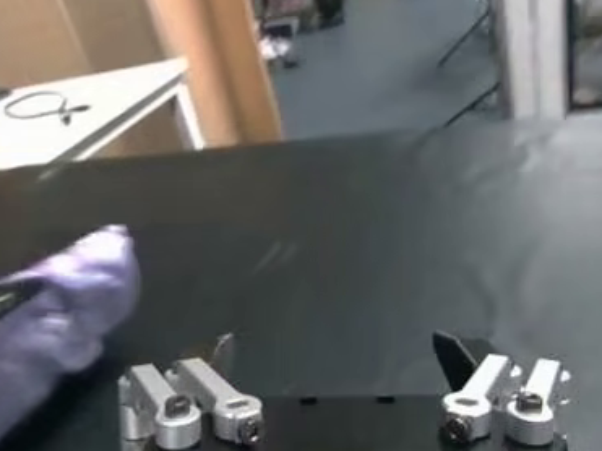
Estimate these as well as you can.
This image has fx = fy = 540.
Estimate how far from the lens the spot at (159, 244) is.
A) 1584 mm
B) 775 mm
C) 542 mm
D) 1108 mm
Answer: C
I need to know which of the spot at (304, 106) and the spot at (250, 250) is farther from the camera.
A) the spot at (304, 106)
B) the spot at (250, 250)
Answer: A
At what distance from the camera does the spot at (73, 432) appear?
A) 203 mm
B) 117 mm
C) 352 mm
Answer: C
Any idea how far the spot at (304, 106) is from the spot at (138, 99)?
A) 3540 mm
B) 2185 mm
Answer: B
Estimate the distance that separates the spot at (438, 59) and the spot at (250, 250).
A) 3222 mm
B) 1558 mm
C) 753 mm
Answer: A
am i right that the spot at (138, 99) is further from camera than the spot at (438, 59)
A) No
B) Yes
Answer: A
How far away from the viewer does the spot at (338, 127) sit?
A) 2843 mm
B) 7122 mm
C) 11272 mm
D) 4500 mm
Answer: A
